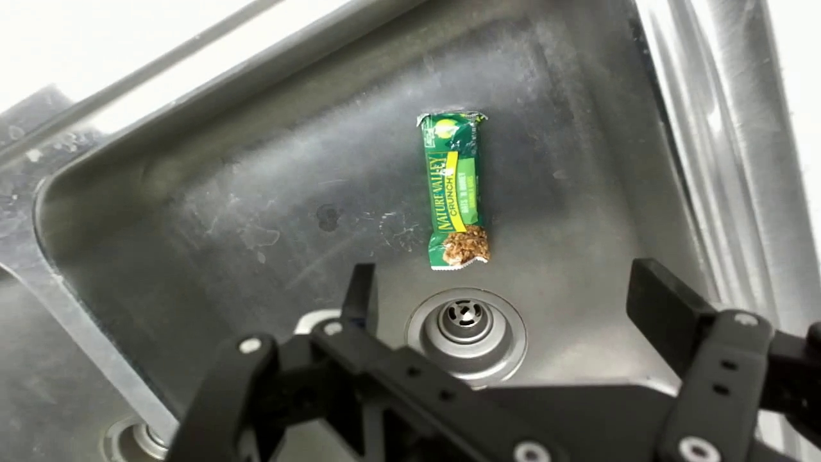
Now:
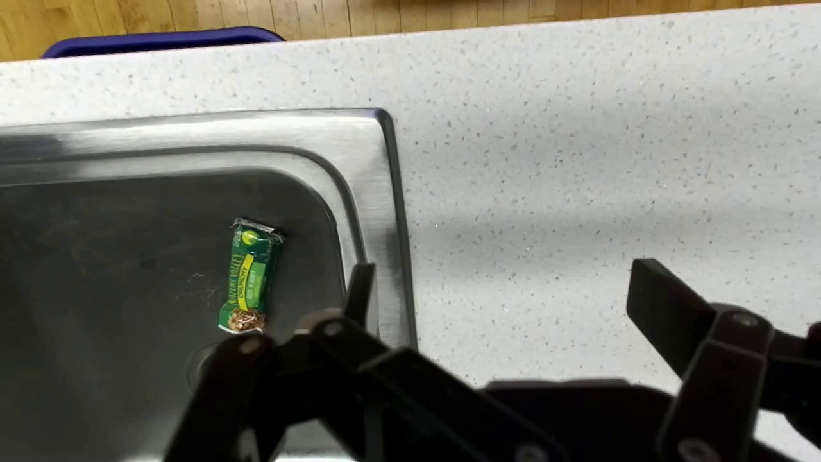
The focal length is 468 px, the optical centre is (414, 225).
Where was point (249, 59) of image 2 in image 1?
out of view
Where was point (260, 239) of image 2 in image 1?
[459, 125]
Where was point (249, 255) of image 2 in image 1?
[451, 153]
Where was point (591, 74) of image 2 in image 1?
out of view
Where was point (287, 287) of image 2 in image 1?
[500, 189]
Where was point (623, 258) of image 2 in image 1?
out of view
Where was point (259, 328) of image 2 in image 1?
[480, 257]
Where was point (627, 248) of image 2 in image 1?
out of view
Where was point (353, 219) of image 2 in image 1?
out of view
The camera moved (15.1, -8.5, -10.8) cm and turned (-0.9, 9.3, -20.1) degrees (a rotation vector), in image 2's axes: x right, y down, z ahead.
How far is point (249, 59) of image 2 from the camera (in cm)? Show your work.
In image 1: out of view, so can't triangulate
Estimated depth ~ 28.8 cm
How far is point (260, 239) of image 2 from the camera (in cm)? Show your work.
In image 1: (459, 125)
Lens distortion: small
With the camera's turn undone = (459, 125) rotated by (0.9, -9.3, 20.1) degrees = (417, 127)
Shift in x = 417 - 260 = 157 px
Pixels from centre = 417 - 414 = 3 px
Depth = (focal length * move right - pixels from centre * move ahead) / shift = (468 * 15.1 - 3 * (-10.8)) / 157 = (7066.8 - (-32.4)) / 157 = 7099.2 / 157 = 45.2 cm
